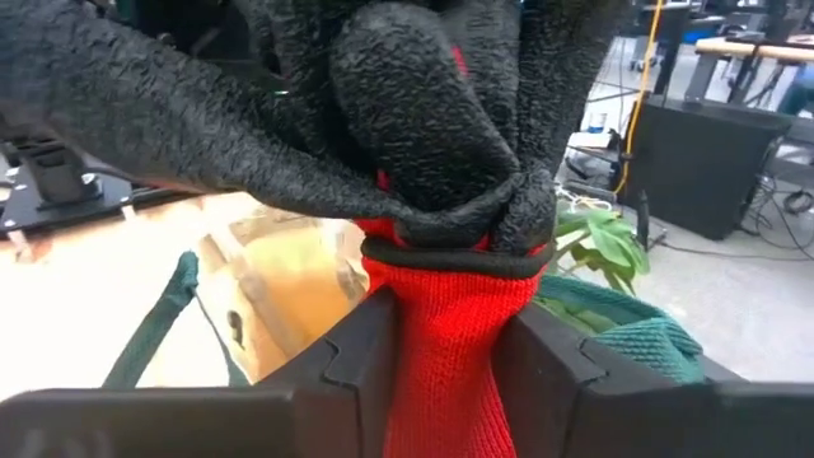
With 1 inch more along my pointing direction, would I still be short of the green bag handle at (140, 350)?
Yes
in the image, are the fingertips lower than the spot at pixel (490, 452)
No
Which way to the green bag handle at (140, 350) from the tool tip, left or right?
Left
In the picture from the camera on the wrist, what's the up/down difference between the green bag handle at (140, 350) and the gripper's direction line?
Down: 2.2 inches
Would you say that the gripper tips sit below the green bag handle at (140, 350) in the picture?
No
